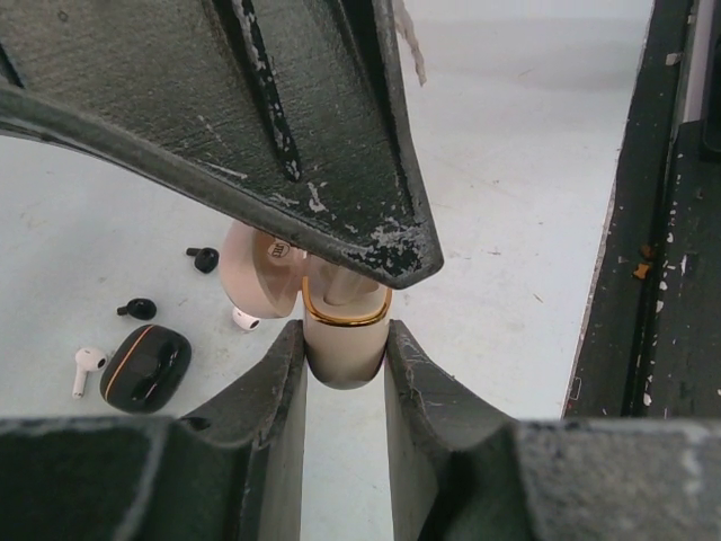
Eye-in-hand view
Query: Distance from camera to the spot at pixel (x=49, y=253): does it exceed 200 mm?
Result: Yes
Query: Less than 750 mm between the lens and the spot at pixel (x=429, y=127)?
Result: Yes
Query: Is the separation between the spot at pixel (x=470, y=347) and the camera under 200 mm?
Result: No
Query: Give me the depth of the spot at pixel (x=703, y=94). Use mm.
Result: 328
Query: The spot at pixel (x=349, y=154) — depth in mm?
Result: 85
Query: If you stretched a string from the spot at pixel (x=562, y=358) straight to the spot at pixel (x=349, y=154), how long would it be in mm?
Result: 211
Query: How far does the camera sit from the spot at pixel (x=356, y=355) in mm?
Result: 119
